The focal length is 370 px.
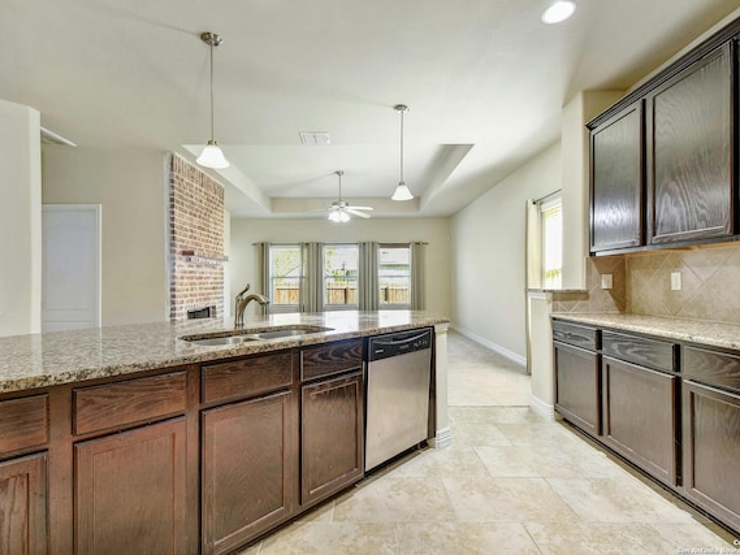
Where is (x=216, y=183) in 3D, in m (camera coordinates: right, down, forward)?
(-2.24, -1.37, 5.43)

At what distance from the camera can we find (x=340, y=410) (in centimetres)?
190

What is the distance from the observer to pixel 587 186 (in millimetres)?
2922

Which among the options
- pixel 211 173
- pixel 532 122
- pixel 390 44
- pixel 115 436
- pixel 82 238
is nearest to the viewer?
pixel 115 436

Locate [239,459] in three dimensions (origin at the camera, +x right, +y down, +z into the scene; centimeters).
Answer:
(-53, 75, 152)

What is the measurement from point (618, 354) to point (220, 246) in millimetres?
5093

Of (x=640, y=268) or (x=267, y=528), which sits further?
(x=640, y=268)

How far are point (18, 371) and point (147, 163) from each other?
3771 millimetres

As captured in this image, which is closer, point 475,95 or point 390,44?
point 390,44

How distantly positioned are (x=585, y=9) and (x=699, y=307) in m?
1.92

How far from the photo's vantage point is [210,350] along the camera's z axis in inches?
56.4

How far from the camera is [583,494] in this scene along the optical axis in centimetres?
199

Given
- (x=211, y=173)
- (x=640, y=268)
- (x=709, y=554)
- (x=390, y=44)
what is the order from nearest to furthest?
(x=709, y=554) < (x=390, y=44) < (x=640, y=268) < (x=211, y=173)

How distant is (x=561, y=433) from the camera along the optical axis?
9.14 ft

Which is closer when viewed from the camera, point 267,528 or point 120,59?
point 267,528

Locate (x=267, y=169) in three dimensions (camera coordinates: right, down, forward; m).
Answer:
(-1.58, -1.66, 5.70)

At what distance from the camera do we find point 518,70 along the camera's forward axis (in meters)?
2.59

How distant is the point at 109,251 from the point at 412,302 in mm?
5793

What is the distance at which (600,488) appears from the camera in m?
2.05

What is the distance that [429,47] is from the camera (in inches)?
92.1

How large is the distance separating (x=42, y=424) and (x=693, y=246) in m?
3.01

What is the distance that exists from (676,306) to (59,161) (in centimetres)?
598

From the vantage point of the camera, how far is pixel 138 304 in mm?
4147
